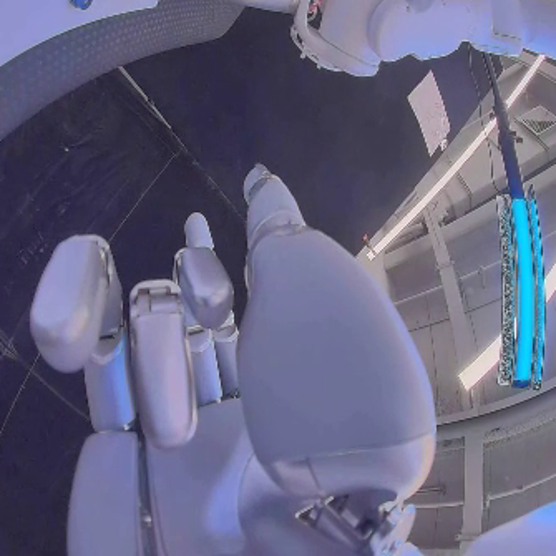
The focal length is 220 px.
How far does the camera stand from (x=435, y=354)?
2.155 meters

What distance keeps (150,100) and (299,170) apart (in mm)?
678

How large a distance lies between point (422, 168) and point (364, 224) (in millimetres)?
419

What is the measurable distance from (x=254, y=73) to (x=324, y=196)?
53.4 cm

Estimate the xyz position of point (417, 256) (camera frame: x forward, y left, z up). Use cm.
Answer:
(257.9, -180.5, 20.2)

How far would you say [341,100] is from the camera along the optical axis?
81.1 centimetres

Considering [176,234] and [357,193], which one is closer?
[176,234]

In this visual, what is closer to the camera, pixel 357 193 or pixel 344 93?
pixel 344 93

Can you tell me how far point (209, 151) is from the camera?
830mm

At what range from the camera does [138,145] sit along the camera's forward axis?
0.677 meters

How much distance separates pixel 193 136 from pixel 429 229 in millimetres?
2687

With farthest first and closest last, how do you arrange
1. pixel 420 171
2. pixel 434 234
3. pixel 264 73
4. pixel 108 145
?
pixel 434 234 → pixel 420 171 → pixel 264 73 → pixel 108 145

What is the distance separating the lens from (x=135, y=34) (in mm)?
223

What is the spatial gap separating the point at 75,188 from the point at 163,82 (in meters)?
0.465

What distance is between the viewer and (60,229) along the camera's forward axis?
48.1cm

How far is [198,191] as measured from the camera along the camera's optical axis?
0.856 m

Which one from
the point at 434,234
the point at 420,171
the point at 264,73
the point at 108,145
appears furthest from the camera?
the point at 434,234

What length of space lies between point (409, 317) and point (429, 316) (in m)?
0.248

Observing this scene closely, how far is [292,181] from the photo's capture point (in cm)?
95.1

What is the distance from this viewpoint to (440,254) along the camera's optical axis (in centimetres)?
211.3

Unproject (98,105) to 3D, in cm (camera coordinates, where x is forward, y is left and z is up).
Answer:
(54.7, 64.9, 50.2)

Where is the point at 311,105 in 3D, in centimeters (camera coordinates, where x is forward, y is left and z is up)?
(80.8, -14.6, 56.7)

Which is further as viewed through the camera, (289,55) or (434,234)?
(434,234)
